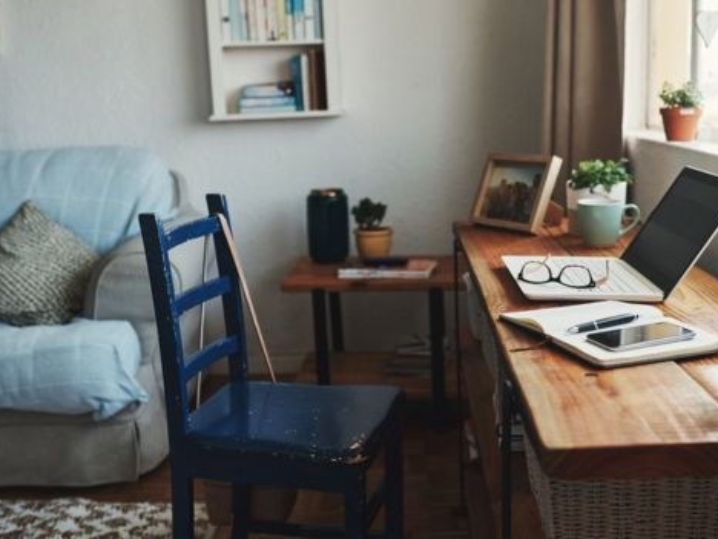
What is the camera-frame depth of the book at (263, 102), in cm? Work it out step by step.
Opposite edges: (238, 103), (295, 103)
Real size parallel to the image plane: about 20.4 cm
Size in pixels = 295 - 238 = 57 px
Focal length: about 950 px
Distance from the camera = focal length * real size / size in pixels = 950 * 20.4 / 57 = 340.0 cm
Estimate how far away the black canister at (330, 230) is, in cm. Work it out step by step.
Opposite edges: (327, 188), (329, 264)
Real size parallel to the image plane: about 25.9 cm
Size in pixels = sqrt((329 - 327)^2 + (264 - 188)^2) = 76 px
Distance from the camera = focal length * real size / size in pixels = 950 * 25.9 / 76 = 323.8 cm
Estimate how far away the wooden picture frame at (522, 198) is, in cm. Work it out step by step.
Opposite edges: (527, 154), (505, 229)
Real size parallel to the image plane: about 20.3 cm
Size in pixels = sqrt((527 - 505)^2 + (229 - 154)^2) = 78 px
Distance from the camera = focal length * real size / size in pixels = 950 * 20.3 / 78 = 247.2 cm
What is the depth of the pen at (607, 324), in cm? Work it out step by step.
Opposite edges: (567, 331), (639, 315)
Real size parallel to the image plane: about 10.9 cm
Size in pixels = sqrt((639 - 567)^2 + (331 - 315)^2) = 74 px
Distance from the camera = focal length * real size / size in pixels = 950 * 10.9 / 74 = 139.9 cm
